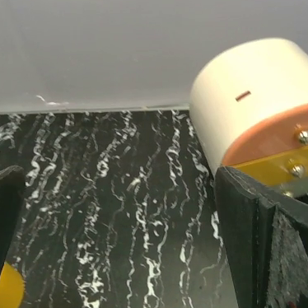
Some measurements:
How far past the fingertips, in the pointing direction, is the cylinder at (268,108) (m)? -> 0.214 m
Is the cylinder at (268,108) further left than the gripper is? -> no
